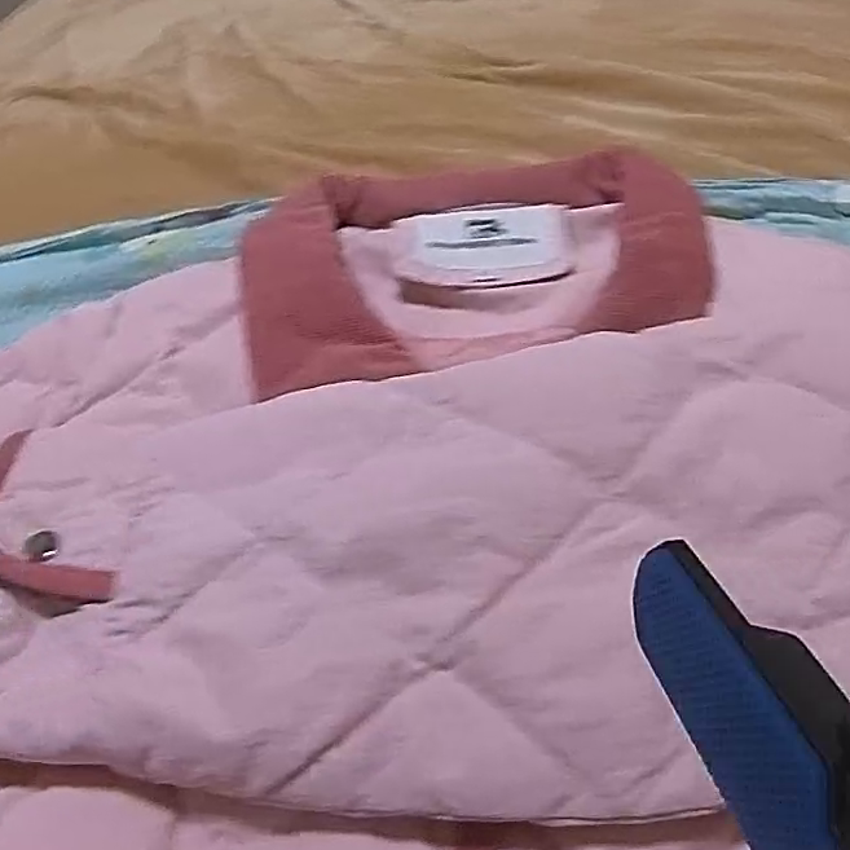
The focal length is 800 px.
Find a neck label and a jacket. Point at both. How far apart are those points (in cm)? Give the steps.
Neck label: at (475, 247), depth: about 39.0 cm
Jacket: at (580, 461), depth: about 24.9 cm
Offset in the image plane: about 8.4 cm
Depth offset = 39.0 - 24.9 = 14.1 cm
Total distance = sqrt(offset in the image plane^2 + depth offset^2) = sqrt(8.4^2 + 14.1^2) = 16.4 cm
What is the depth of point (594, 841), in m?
0.185
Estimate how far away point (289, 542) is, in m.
0.258
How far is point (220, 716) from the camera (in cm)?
21.6
